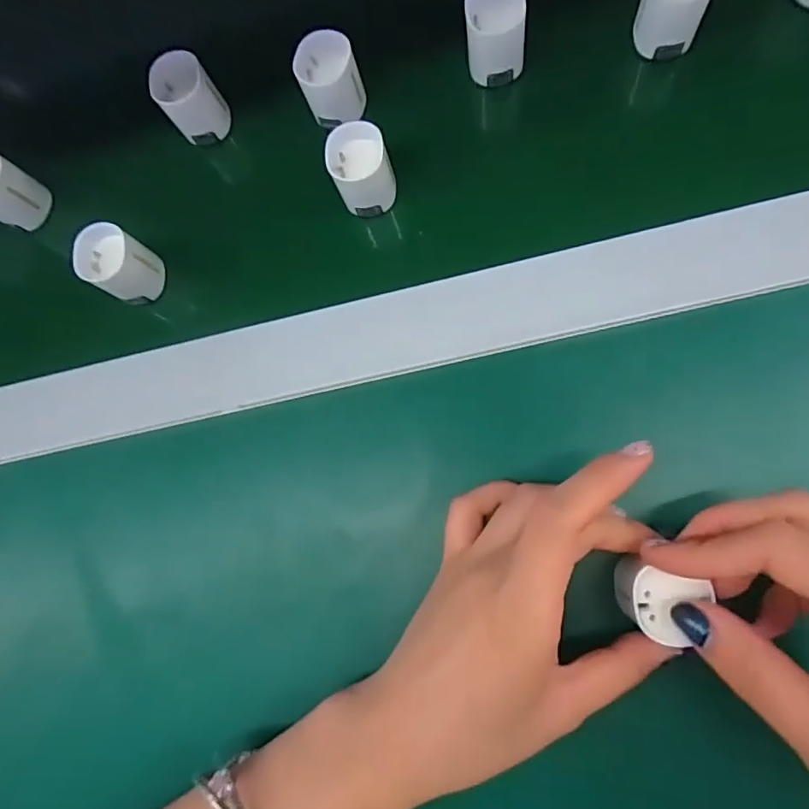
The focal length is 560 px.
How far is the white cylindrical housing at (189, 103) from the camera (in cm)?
30.1
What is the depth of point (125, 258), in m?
0.278
